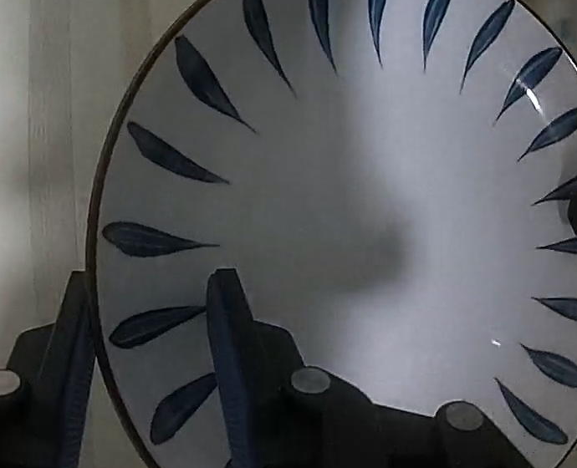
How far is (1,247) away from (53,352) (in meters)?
0.138

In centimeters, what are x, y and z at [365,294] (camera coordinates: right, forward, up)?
(2.7, 17.5, -2.1)

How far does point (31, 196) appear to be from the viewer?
7.83 inches

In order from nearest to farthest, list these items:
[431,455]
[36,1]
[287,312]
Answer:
1. [431,455]
2. [287,312]
3. [36,1]

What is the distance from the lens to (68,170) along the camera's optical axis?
8.05 inches

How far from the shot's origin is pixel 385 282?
0.177 metres

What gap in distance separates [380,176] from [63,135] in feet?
0.440

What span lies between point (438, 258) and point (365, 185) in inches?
1.49

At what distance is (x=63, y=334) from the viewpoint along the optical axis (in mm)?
87

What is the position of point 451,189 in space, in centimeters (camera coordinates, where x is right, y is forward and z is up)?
(6.0, 18.1, 1.4)

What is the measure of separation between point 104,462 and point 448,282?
5.77 inches

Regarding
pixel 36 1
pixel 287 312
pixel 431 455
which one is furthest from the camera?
pixel 36 1

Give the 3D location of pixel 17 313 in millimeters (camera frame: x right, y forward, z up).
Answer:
(-111, 194, -37)

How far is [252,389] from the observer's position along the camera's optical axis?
3.29 inches

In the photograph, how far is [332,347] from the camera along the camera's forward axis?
0.170 m

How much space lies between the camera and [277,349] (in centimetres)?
9.3

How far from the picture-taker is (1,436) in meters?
0.065

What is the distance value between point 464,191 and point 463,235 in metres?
0.015

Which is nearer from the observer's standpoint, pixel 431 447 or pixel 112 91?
pixel 431 447

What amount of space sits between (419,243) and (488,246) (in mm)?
28

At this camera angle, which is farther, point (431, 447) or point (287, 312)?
point (287, 312)

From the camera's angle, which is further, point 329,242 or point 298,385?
point 329,242

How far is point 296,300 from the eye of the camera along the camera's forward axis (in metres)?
0.168
